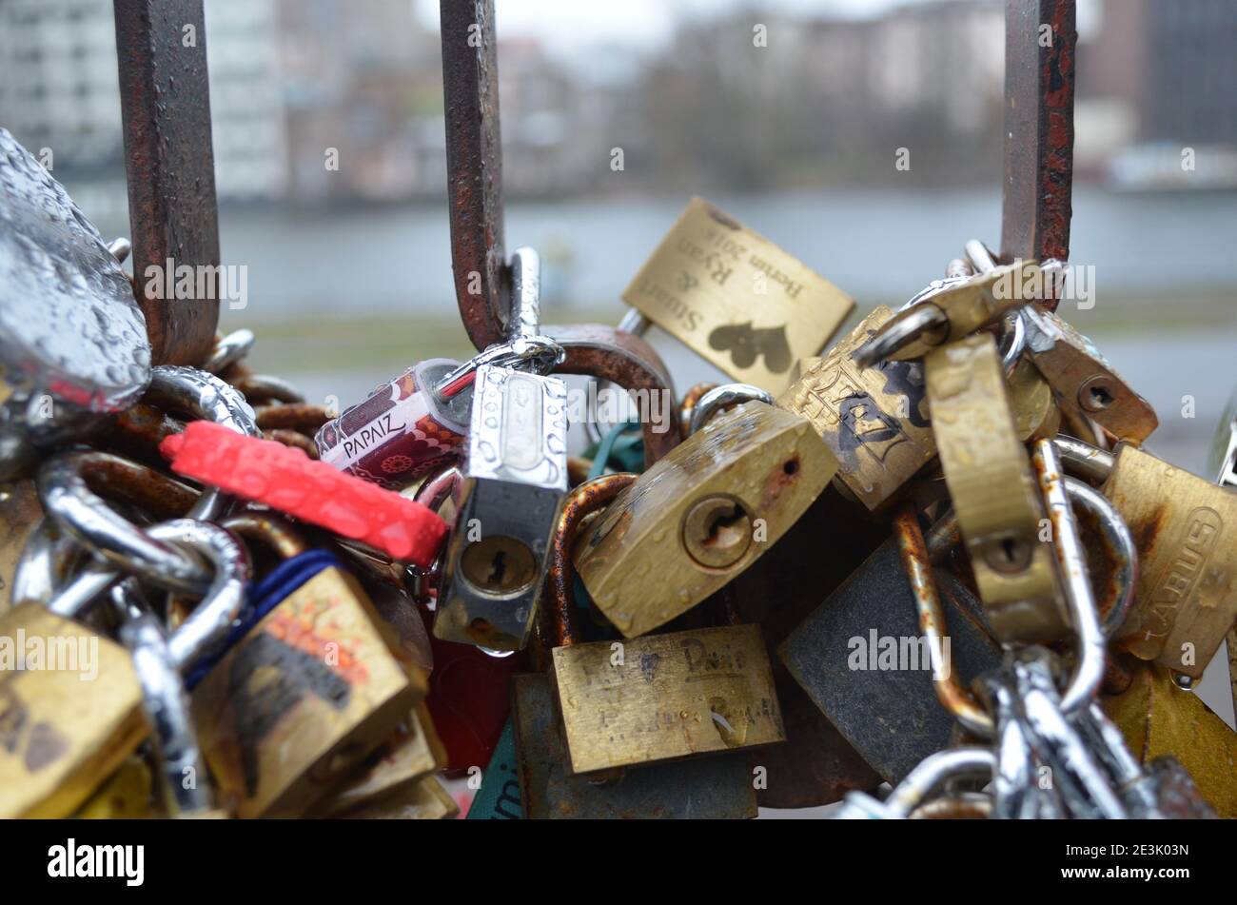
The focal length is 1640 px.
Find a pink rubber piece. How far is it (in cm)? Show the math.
Location: (305, 491)
Opposite edges: (165, 439), (441, 542)
Size in pixels = √((441 - 165)² + (542 - 439)²) = 295 px
True size ≈ 5.2 cm
Depth = focal length · true size / size in pixels = 1640 · 5.2 / 295 = 28.9 cm
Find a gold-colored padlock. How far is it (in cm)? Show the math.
Location: (993, 492)
Opposite edges: (953, 344), (1035, 640)
Size in pixels = √((1035 - 953)² + (640 - 344)²) = 307 px
True size ≈ 5.0 cm
Depth = focal length · true size / size in pixels = 1640 · 5.0 / 307 = 26.7 cm
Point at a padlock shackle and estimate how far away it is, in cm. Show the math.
Location: (1072, 580)
Opposite edges: (1048, 439), (1092, 698)
Size in pixels = √((1092 - 1048)² + (698 - 439)²) = 263 px
True size ≈ 4.5 cm
Depth = focal length · true size / size in pixels = 1640 · 4.5 / 263 = 28.1 cm
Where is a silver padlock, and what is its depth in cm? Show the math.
Location: (505, 494)
Opposite edges: (486, 649), (535, 256)
Size in pixels = √((535 - 486)² + (649 - 256)²) = 396 px
True size ≈ 7.1 cm
Depth = focal length · true size / size in pixels = 1640 · 7.1 / 396 = 29.4 cm
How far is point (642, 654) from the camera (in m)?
0.315
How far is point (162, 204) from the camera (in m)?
0.343
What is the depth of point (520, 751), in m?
0.317
